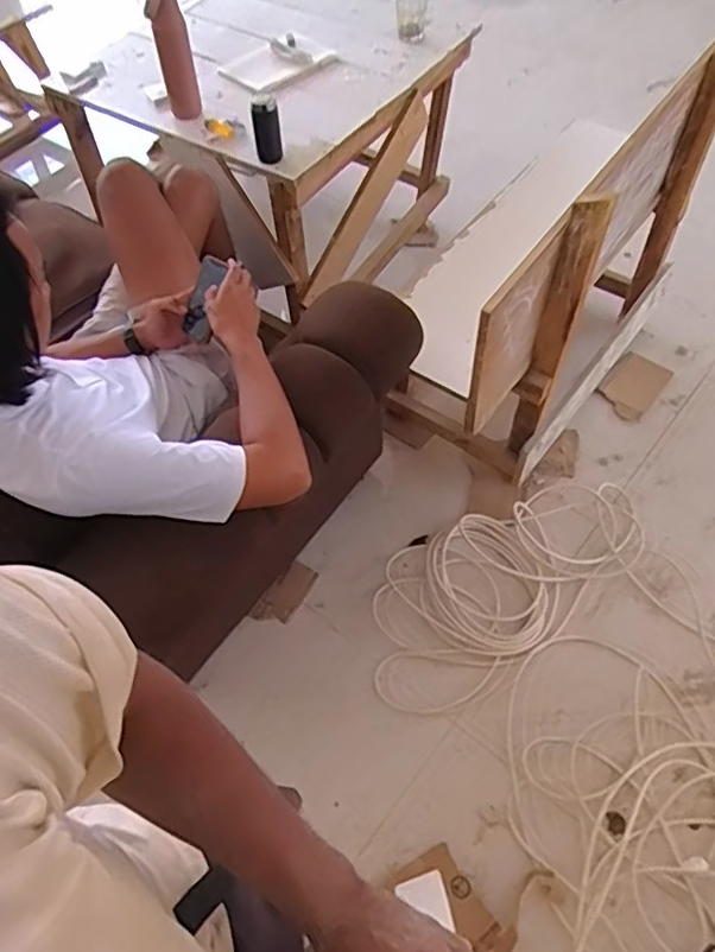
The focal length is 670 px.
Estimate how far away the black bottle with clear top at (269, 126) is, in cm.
141.5
